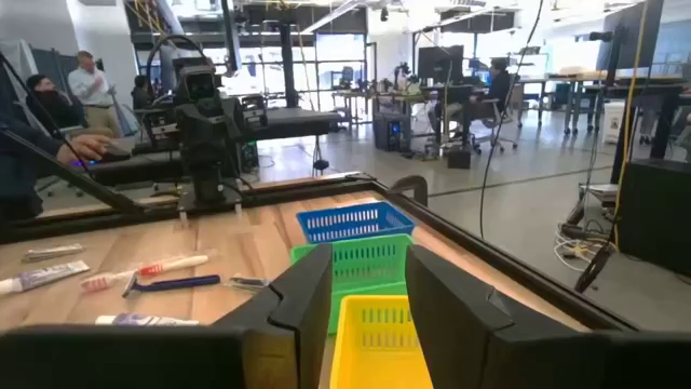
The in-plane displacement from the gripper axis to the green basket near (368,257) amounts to 1 inch right and 7 inches down.
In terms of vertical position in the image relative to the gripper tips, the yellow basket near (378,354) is further down.
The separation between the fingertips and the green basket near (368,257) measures 13 inches.
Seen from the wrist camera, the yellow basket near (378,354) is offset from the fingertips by 1 inch right.
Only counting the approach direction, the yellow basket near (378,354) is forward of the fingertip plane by 6 inches.
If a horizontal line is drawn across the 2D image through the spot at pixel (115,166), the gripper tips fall below it.
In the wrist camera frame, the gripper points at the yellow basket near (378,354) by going down.
